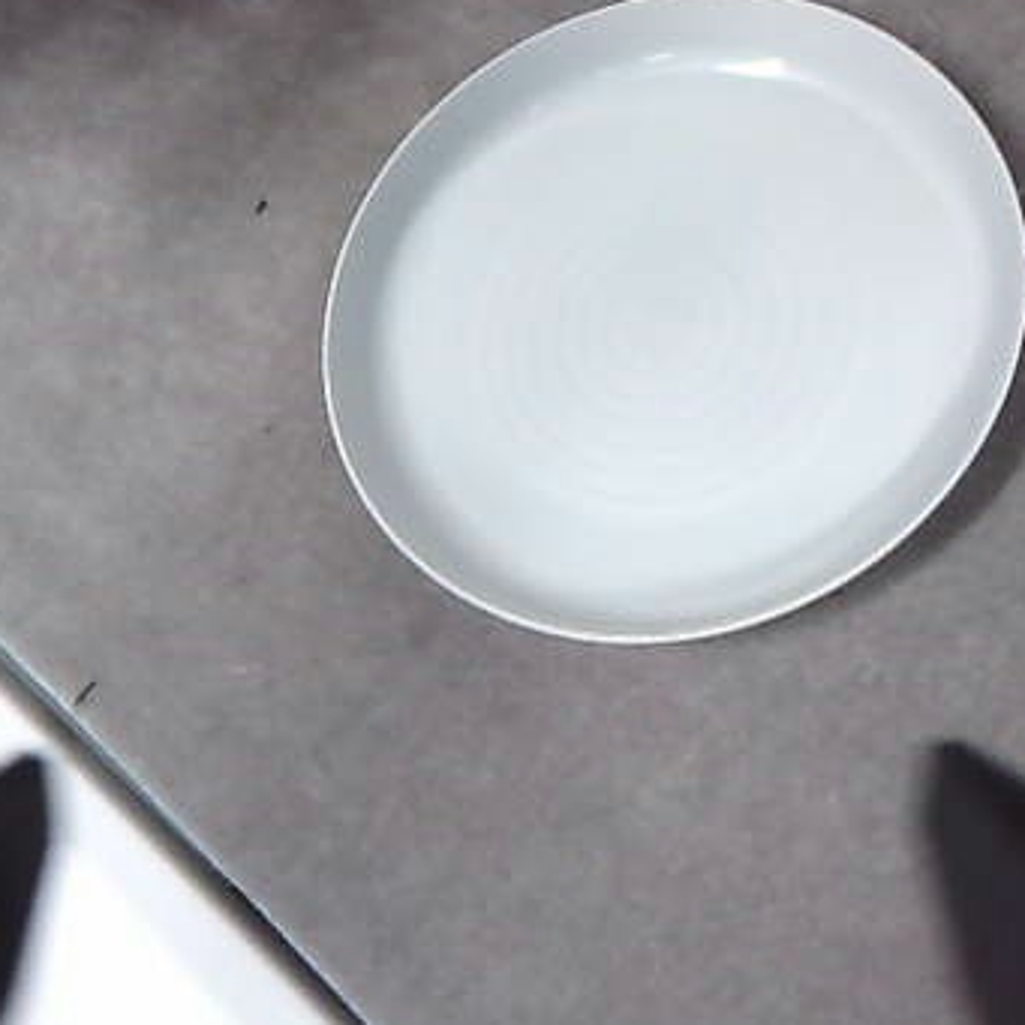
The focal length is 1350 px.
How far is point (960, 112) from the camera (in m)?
0.343
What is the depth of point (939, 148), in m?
0.349
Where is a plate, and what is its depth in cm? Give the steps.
Location: (674, 329)
Edges: (425, 568), (926, 66)
Apparent size = √((926 − 425)² + (568 − 66)²) = 709 px
Actual size ≈ 18.3 cm
Distance = focal length × actual size / apparent size = 1350 × 18.3 / 709 = 34.8 cm
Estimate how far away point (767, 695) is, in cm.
32.8
